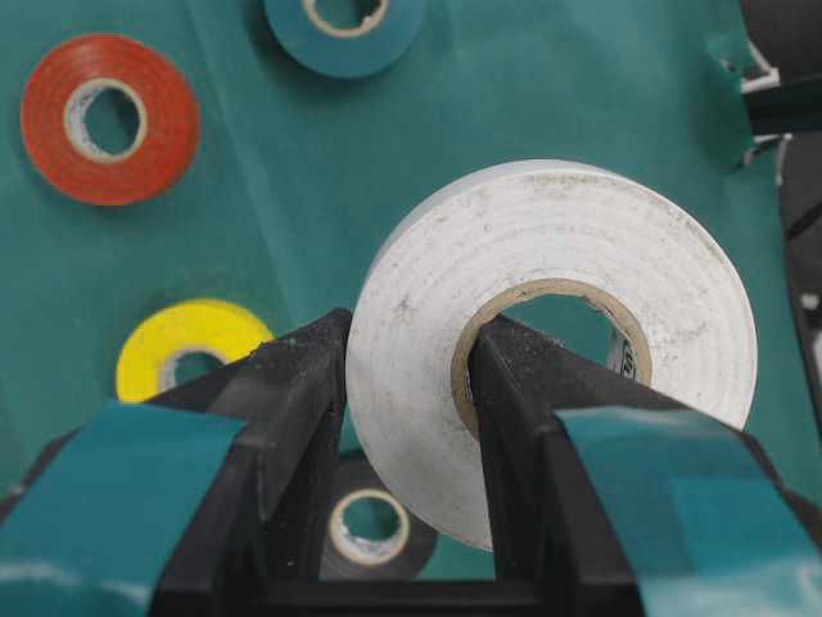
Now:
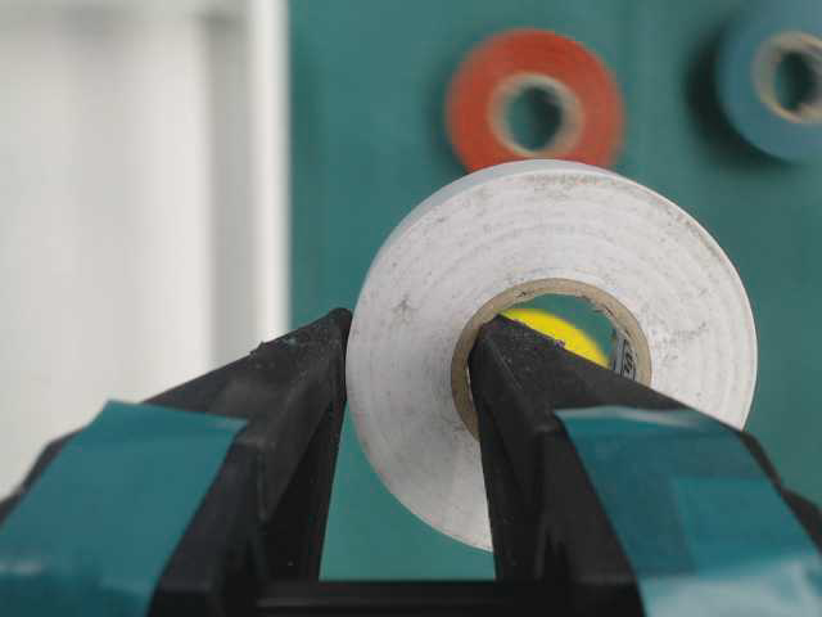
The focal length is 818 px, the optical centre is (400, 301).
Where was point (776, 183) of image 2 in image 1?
[372, 99]
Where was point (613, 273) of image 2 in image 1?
moved
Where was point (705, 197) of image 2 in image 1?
[309, 137]
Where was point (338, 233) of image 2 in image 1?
out of view
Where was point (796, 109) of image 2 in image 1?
[359, 24]
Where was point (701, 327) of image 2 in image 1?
moved
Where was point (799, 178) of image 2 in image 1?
[393, 86]
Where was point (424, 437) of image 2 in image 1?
moved
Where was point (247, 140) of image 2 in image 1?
out of view
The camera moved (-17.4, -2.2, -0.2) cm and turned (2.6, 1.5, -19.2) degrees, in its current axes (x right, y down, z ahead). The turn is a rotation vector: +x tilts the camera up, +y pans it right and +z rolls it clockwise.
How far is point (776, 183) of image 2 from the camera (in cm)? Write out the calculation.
Same point in image 1: (372, 99)
Lens distortion: small
Without the rotation = (372, 99) rotated by (-2.6, -1.5, 19.2) degrees = (413, 136)
Disparity in x = 413 − 776 = -363 px
Pixels from centre = 413 − 400 = 13 px
Depth = (focal length × move right − pixels from centre × move ahead) ÷ disparity = (818 × (-17.4) − 13 × (-0.2)) ÷ (-363) = (-14233.2 − (-2.6)) ÷ (-363) = -14230.6 ÷ (-363) = 39.2 cm
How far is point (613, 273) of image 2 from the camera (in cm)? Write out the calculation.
Same point in image 1: it moved, so can't triangulate
Depth ≈ 14.0 cm
